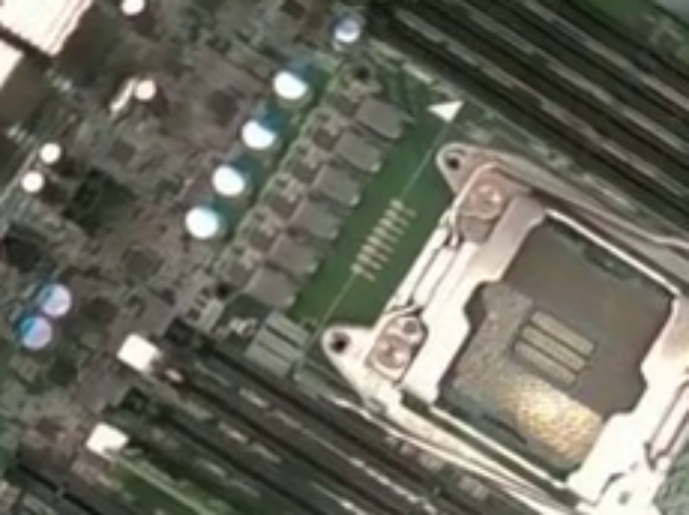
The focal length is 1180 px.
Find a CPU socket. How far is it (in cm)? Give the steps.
Position in the image: (552, 354)
Edges: (477, 472), (623, 218)
Size in the image = sqrt((623 - 477)^2 + (472 - 218)^2) = 293 px
True size: about 7.7 cm
Depth = focal length * true size / size in the image = 1180 * 7.7 / 293 = 31.0 cm
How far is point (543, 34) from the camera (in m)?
0.309
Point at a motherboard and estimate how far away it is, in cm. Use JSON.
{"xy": [432, 363], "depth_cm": 29.9}
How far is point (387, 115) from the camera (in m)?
0.303
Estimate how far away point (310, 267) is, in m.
0.301
